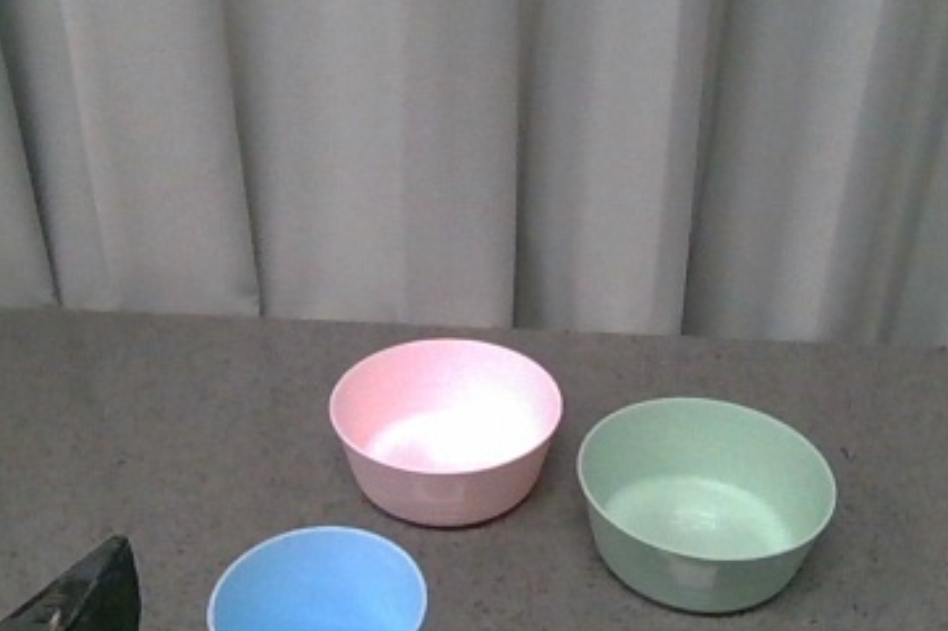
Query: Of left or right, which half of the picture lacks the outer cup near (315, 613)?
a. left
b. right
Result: b
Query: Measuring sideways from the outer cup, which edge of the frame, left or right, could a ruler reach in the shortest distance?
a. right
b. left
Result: b
